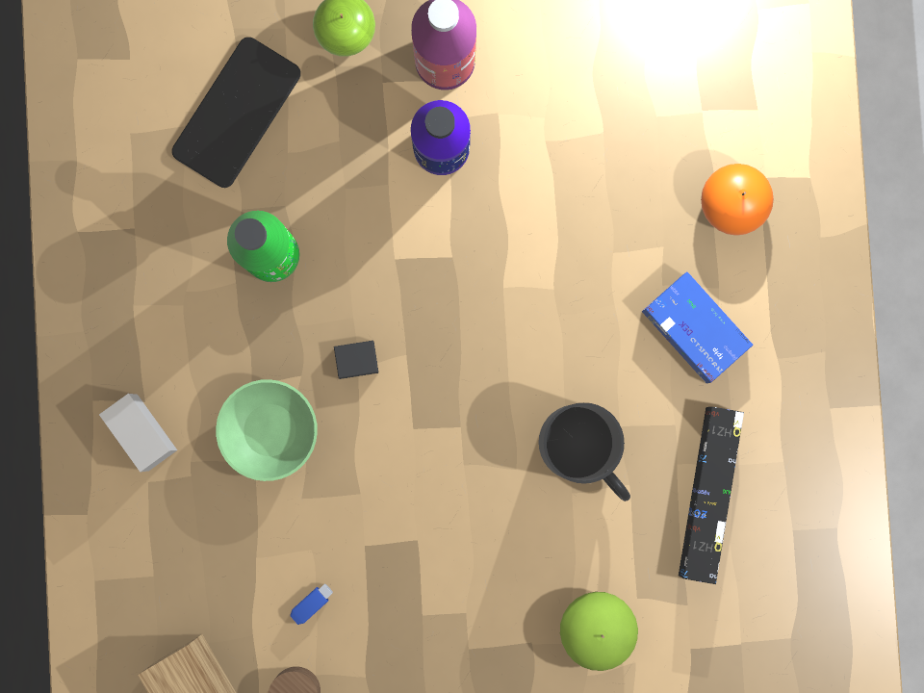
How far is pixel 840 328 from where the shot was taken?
66.12 inches

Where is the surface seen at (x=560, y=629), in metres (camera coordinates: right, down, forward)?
(0.103, 0.297, 1.620)

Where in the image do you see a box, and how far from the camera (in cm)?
(697, 328), 164.4 cm

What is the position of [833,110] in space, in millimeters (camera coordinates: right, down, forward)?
(407, -259, 1693)

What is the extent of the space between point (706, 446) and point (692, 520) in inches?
3.14

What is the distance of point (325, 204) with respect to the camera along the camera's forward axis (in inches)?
66.38

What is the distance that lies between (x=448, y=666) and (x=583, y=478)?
25.2 cm

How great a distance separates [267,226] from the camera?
153.3 cm

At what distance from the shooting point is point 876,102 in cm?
239.4

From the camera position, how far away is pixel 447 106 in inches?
62.20

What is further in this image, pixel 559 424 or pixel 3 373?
pixel 3 373

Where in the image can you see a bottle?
[444, 43]

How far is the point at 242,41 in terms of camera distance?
168.8cm

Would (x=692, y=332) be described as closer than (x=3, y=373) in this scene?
Yes

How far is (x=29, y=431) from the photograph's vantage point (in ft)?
7.074

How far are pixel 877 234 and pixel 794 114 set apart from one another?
0.747 metres

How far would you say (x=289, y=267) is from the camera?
5.370 feet

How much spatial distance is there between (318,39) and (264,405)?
39.8cm

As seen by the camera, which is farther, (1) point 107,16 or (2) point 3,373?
(2) point 3,373
